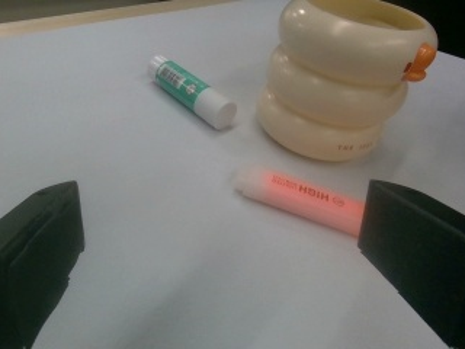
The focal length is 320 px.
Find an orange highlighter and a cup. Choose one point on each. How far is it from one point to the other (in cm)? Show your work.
Orange highlighter: pixel (300, 198), depth: about 19.6 cm
Cup: pixel (340, 80), depth: about 20.0 cm
Gap across the image: about 8.0 cm
Depth gap = 20.0 - 19.6 = 0.4 cm
Total distance = sqrt(gap across the image^2 + depth gap^2) = sqrt(8.0^2 + 0.4^2) = 8.0 cm
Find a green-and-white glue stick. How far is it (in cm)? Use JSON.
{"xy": [191, 90], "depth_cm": 26.2}
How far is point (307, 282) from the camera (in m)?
0.169
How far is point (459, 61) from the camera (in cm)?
45.2
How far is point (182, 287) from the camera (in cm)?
16.0
